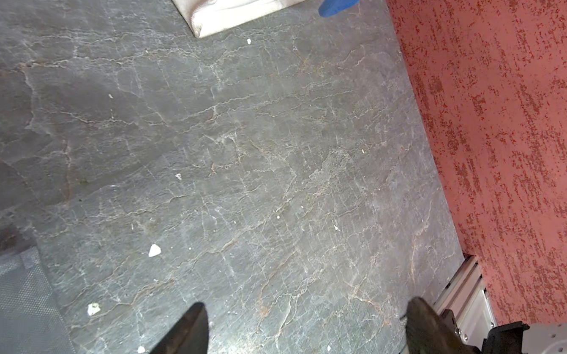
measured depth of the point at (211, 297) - 0.259 m
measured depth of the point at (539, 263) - 0.561 m
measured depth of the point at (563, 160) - 0.500 m
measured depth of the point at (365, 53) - 0.521 m
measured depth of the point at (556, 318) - 0.558 m
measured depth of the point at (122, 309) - 0.220 m
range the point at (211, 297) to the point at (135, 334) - 0.058 m
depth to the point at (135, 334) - 0.222 m
